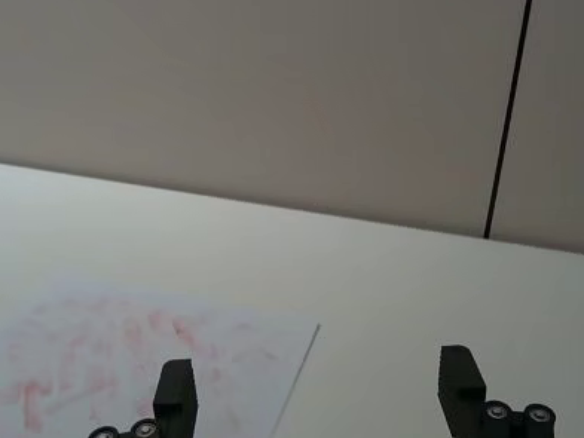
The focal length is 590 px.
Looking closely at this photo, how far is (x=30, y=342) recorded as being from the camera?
14.85 inches

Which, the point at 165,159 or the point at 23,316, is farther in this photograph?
the point at 165,159

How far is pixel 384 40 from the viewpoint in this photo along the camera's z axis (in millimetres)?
456

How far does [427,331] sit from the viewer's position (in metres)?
0.398

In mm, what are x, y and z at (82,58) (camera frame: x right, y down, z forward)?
(-192, -147, 537)

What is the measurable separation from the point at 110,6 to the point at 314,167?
224 millimetres

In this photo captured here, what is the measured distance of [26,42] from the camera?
0.545 meters

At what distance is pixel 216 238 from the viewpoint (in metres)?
0.496

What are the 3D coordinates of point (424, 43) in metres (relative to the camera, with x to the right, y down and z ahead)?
(0.102, -0.135, 0.448)

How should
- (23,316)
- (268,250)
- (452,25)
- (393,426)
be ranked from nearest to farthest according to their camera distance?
1. (393,426)
2. (23,316)
3. (452,25)
4. (268,250)

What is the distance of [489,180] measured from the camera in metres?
0.484

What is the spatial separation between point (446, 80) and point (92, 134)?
1.104ft

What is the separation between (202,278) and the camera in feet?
1.467

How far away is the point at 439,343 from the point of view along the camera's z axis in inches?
15.27

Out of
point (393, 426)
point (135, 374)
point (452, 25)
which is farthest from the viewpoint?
point (452, 25)

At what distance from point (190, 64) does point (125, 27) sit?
6.6 cm

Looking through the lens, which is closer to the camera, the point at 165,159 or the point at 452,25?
the point at 452,25

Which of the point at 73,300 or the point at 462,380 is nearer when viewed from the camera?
the point at 462,380

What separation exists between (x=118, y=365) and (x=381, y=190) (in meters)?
0.268

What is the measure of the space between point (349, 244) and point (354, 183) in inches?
2.38

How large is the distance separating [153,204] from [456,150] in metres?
0.275

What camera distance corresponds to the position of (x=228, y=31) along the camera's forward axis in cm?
48.8

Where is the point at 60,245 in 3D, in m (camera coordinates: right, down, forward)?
(-0.190, 0.022, 0.482)
